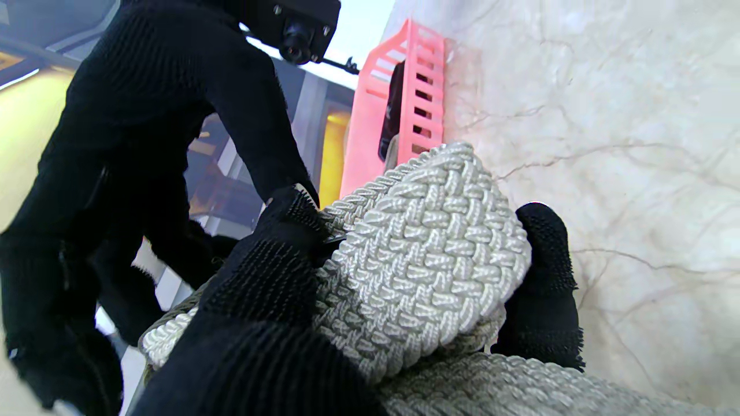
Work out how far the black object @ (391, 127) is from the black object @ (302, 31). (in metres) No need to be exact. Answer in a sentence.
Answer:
From the black object @ (391, 127) to the black object @ (302, 31) it is 0.24 m.
